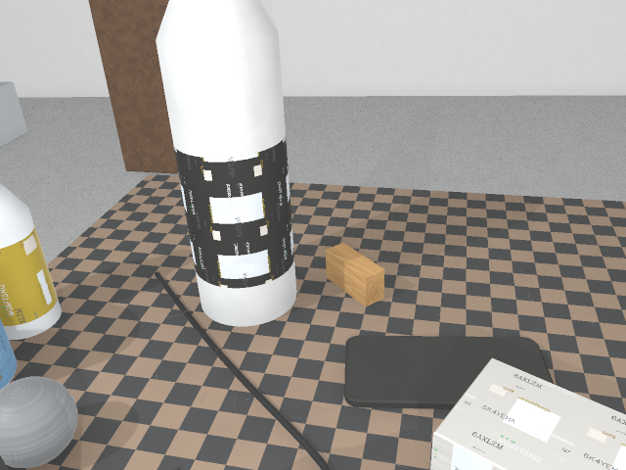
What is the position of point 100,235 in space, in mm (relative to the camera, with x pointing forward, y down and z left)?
(654, 1, 237)

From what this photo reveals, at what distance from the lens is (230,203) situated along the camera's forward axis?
1.457 feet

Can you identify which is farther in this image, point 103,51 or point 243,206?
point 103,51

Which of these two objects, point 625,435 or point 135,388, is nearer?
point 625,435

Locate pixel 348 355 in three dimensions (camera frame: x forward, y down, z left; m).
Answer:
(0.453, 0.093, -0.028)

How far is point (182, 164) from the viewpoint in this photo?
44.6 cm

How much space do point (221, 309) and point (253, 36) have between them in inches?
8.89

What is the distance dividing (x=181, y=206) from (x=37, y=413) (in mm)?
377

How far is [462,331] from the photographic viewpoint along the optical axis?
48.5 centimetres

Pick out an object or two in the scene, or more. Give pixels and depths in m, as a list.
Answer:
- phone (428,367): 0.438 m
- block (355,274): 0.515 m

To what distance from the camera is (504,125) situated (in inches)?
124.66

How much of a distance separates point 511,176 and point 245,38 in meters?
2.402

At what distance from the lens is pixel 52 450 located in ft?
1.209

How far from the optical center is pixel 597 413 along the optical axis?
0.994ft

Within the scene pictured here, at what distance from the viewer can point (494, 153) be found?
284.5 cm

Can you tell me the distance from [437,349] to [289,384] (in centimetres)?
11.8

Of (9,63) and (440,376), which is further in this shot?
(9,63)

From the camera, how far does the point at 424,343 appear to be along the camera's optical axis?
46.2 centimetres
